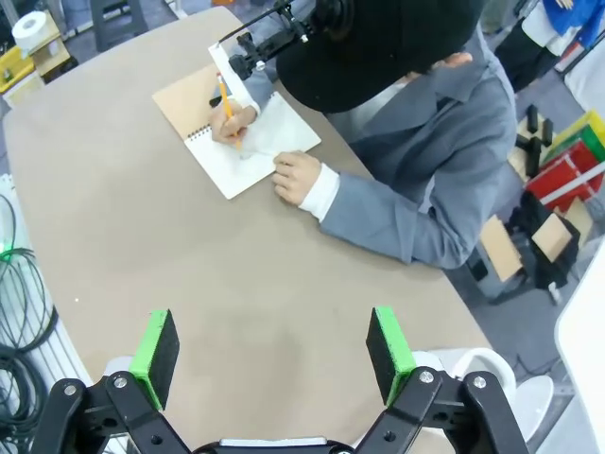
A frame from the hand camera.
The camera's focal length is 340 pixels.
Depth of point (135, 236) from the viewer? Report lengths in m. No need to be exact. It's about 0.51 meters away.
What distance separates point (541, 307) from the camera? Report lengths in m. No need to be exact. The depth is 1.63 meters.
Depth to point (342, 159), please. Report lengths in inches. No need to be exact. 24 inches, roughly.
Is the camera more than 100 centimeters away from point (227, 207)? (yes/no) No
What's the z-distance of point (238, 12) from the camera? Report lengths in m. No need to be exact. 1.86 meters.
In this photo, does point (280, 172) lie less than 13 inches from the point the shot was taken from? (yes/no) No
